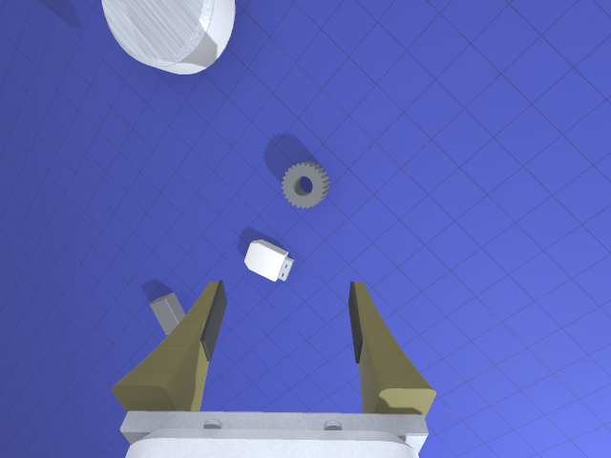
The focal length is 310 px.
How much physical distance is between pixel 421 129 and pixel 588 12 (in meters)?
0.100

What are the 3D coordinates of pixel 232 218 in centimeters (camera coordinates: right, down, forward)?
(-6.1, -0.8, 26.2)

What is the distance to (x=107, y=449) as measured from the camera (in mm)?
392

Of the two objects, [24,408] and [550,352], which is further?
[24,408]

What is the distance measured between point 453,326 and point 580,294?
0.081 metres

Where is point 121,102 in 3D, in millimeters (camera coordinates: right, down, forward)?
(-153, -106, 262)

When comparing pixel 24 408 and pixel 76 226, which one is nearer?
pixel 76 226

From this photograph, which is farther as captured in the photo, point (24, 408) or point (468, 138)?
point (24, 408)

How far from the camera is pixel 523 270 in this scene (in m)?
0.212

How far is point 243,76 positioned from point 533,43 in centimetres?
18.3

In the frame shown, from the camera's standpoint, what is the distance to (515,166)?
7.79 inches

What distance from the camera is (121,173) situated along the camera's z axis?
0.280 metres

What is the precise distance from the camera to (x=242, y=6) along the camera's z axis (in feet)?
0.713

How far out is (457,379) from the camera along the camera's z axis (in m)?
0.244

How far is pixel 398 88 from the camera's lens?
0.670ft

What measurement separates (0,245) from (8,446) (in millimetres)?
329

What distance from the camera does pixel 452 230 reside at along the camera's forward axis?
0.218 m
